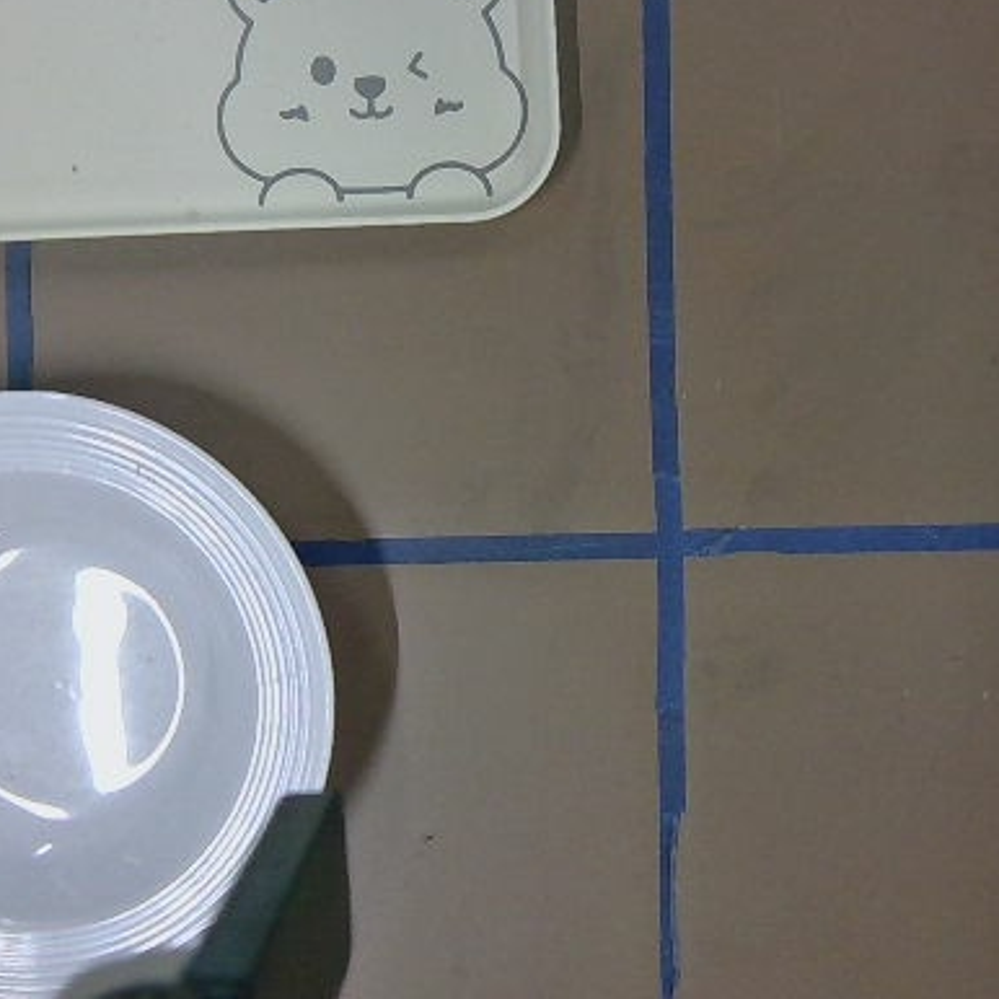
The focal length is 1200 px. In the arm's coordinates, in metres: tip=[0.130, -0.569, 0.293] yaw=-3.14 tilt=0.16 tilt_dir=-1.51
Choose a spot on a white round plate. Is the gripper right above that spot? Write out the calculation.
White round plate: at (60, 687)
Spot straight below the gripper: (660, 571)
Offset right in the image ≈ -0.226 m
Offset up in the image ≈ -0.039 m
Image right, in the arm's axes = (cos(yaw), sin(yaw)) = (cos(-3.14), sin(-3.14)) = (-1.000, -0.002)
Image up, in the arm's axes = (-sin(yaw), cos(yaw)) = (0.002, -1.000)
Move = offset right × image right + offset up × image up = -0.226 × (-1.000, -0.002) + (-0.039) × (0.002, -1.000) = (0.226, 0.039) m
Goal = tip + move = (0.130, -0.569) + (0.226, 0.039) = (0.356, -0.530) m
Distance to move = √(0.226² + 0.039²) = 0.229 m
Lined up (within 0.02 m)? 0.229 ≥ 0.02, so no
